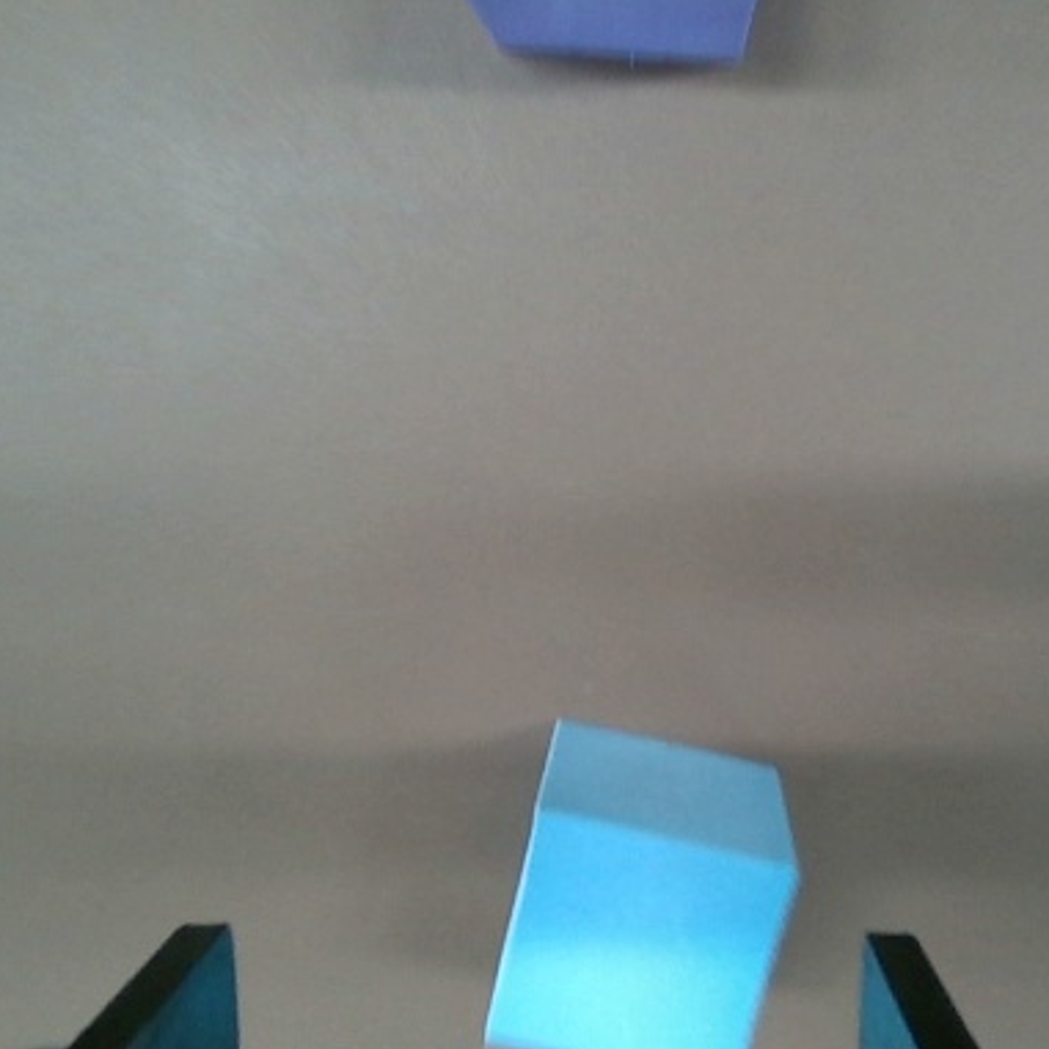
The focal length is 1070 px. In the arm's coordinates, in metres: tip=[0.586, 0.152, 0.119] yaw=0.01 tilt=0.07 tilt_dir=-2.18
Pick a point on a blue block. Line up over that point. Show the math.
Blue block: at (662, 868)
Spot straight below the gripper: (604, 707)
Error right in the image: about 0.016 m
Error up in the image: about -0.017 m
Image right, in the arm's axes = (cos(yaw), sin(yaw)) = (cos(0.01), sin(0.01)) = (1.000, 0.010)
Image up, in the arm's axes = (-sin(yaw), cos(yaw)) = (-0.010, 1.000)
Move = error right * image right + error up * image up = 0.016 * (1.000, 0.010) + (-0.017) * (-0.010, 1.000) = (0.016, -0.017) m
New position = tip + move = (0.586, 0.152) + (0.016, -0.017) = (0.602, 0.135) m
Distance to move = sqrt(0.016^2 + (-0.017)^2) = 0.023 m
Lined up before the move (within 0.02 m)? 0.023 >= 0.02, so no
